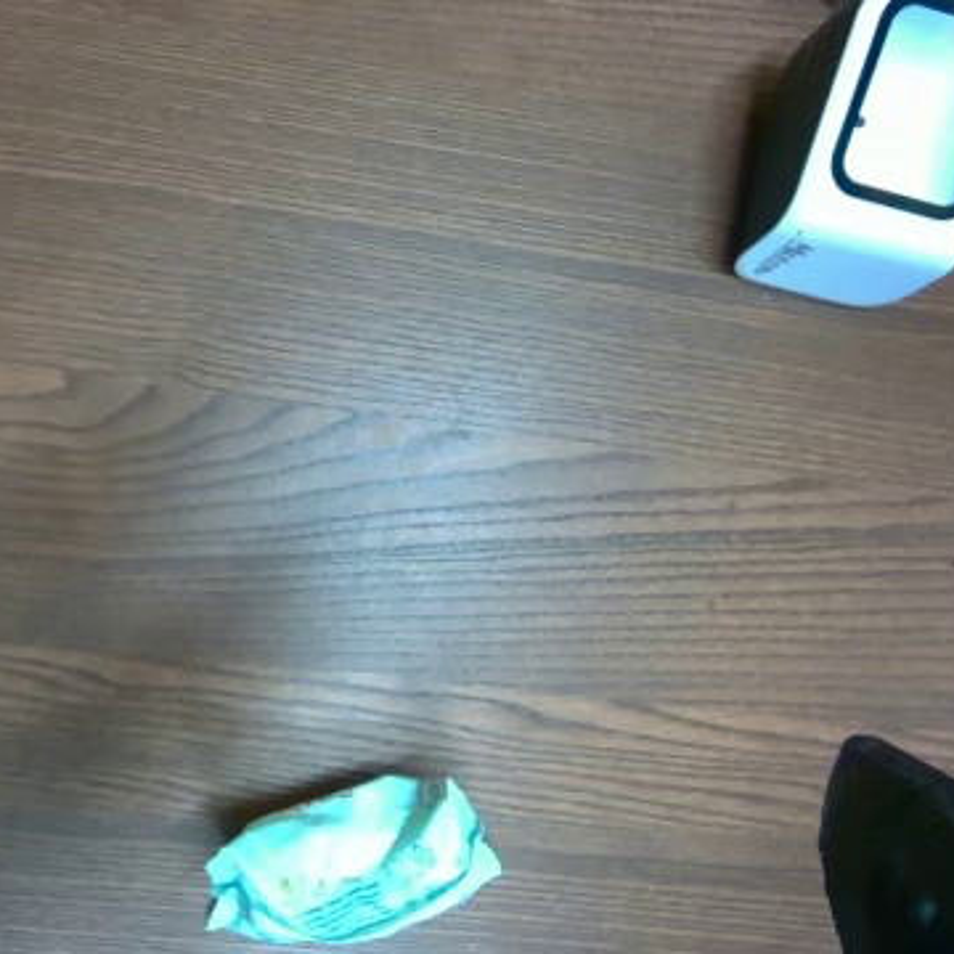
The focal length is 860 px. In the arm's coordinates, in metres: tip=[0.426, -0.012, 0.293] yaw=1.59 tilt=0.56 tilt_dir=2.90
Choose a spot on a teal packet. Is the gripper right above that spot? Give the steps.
Teal packet: pixel (348, 865)
Where the gripper would land: (248, 608)
Error right in the image ≈ 0.040 m
Error up in the image ≈ -0.101 m
Image right, in the arm's axes = (cos(yaw), sin(yaw)) = (cos(1.59), sin(1.59)) = (-0.019, 1.000)
Image up, in the arm's axes = (-sin(yaw), cos(yaw)) = (-1.000, -0.019)
Move = error right × image right + error up × image up = 0.040 × (-0.019, 1.000) + (-0.101) × (-1.000, -0.019) = (0.100, 0.042) m
Target = tip + move = (0.426, -0.012) + (0.100, 0.042) = (0.526, 0.030) m
Length of the move = √(0.100² + 0.042²) = 0.108 m
Lined up (within 0.02 m)? 0.108 ≥ 0.02, so no
